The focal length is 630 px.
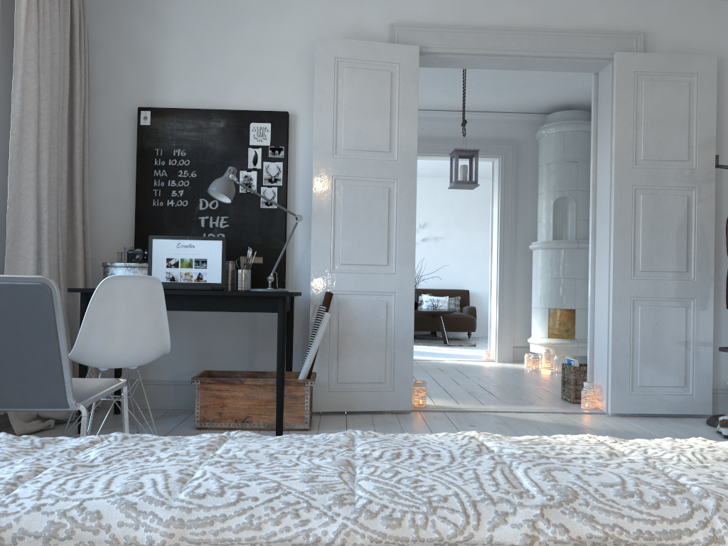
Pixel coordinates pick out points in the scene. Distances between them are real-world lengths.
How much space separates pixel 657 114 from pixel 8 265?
3.90m

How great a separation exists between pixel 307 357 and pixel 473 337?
7773 mm

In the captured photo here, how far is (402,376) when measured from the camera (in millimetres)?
3994

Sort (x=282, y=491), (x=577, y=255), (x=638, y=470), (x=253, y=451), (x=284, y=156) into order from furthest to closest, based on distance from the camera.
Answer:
1. (x=577, y=255)
2. (x=284, y=156)
3. (x=253, y=451)
4. (x=638, y=470)
5. (x=282, y=491)

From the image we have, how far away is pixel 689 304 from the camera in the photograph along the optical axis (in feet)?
13.3

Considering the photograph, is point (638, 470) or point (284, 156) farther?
point (284, 156)

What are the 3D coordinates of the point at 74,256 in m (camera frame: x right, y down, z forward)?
(-1.70, -0.17, 3.70)

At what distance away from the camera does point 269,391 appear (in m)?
3.45

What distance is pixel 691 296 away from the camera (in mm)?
4062

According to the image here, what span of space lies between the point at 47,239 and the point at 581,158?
5.27 meters

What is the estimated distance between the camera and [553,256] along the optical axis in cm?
663

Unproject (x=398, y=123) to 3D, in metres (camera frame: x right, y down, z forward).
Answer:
(0.22, -1.02, 4.00)

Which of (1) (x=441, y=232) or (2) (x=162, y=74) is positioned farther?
(1) (x=441, y=232)

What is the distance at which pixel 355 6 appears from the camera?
409 cm

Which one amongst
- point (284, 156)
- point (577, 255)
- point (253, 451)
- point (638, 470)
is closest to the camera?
point (638, 470)

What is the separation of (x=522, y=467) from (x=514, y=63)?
4.08 metres

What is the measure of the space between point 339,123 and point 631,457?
353cm

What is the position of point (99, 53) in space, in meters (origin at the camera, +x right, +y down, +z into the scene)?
(-1.69, -1.48, 4.03)

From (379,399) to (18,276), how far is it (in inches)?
104

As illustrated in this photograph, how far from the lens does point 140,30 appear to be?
4.04m

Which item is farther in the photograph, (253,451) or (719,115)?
(719,115)

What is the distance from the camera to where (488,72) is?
5.82 m

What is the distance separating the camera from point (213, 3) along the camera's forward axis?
4.06 meters
